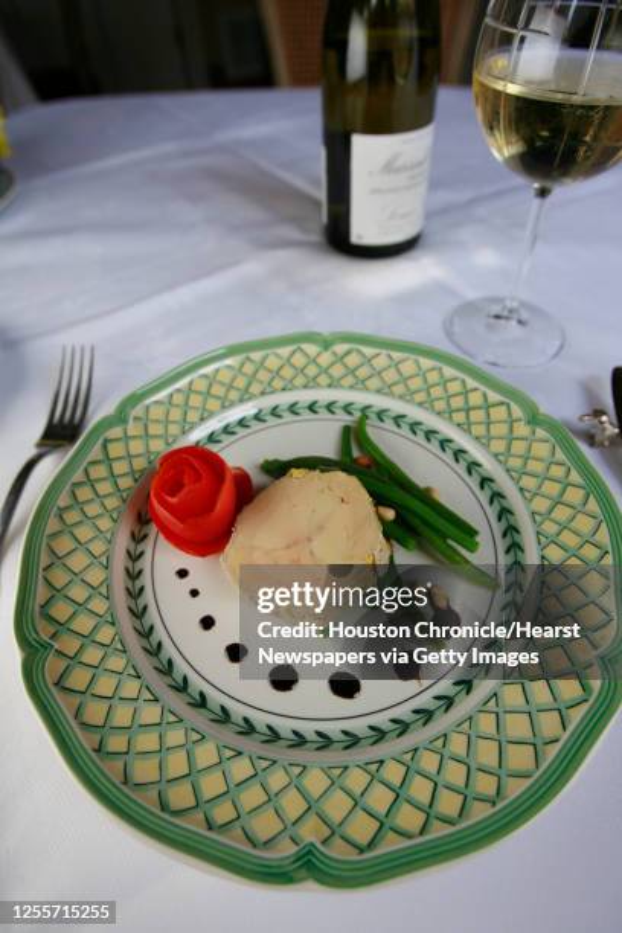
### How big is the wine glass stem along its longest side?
around 8.5cm

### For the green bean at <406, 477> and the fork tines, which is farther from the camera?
the fork tines

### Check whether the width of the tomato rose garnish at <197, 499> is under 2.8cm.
nope

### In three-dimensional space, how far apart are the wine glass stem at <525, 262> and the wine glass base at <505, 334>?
around 4.2cm

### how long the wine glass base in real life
around 7.2cm

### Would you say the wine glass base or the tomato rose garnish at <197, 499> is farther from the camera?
the wine glass base

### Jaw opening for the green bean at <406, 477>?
around 0.6cm

